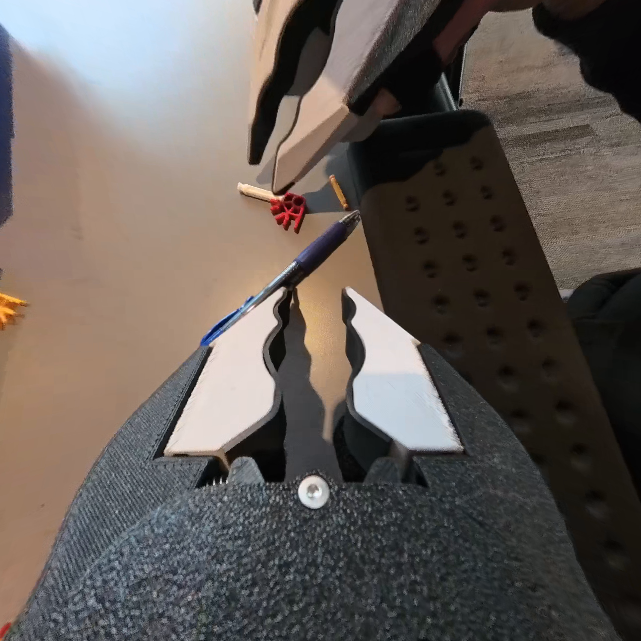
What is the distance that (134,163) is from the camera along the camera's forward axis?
0.193 meters

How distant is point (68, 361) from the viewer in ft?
0.545

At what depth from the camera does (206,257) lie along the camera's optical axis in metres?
0.179

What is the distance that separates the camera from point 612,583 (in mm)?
123

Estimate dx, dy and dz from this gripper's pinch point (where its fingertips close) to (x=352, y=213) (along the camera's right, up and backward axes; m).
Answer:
(0.021, 0.056, -0.028)

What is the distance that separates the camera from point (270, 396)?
75 millimetres

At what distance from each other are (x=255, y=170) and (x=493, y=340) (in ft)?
0.616

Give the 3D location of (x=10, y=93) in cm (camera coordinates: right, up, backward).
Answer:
(-23.6, 17.3, -20.5)

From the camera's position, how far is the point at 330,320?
17.0cm

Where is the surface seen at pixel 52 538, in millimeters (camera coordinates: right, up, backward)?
(-147, -119, -147)

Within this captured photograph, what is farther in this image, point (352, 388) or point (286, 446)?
point (286, 446)

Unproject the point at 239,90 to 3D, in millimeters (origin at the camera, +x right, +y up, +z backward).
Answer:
(-61, 175, -204)

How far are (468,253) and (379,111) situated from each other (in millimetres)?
90

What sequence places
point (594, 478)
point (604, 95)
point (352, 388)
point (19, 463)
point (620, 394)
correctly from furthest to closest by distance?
point (604, 95) > point (620, 394) > point (19, 463) > point (594, 478) > point (352, 388)

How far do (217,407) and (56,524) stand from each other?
6.54 inches

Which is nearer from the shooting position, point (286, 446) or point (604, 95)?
point (286, 446)

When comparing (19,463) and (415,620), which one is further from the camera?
(19,463)

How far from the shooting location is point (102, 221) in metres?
0.184

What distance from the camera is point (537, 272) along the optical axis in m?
0.154

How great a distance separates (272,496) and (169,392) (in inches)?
1.77

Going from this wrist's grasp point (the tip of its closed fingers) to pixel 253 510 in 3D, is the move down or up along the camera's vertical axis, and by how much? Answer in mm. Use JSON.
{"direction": "down", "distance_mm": 50}

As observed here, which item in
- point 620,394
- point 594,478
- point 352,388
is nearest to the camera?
point 352,388

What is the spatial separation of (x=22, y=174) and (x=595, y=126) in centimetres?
166.8

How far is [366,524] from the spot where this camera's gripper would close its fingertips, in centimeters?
11.7

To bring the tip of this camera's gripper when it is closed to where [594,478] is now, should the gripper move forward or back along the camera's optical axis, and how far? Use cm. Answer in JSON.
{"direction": "back", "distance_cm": 2.0}

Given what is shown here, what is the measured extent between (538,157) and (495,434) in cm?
139.1

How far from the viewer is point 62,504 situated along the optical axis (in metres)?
0.150
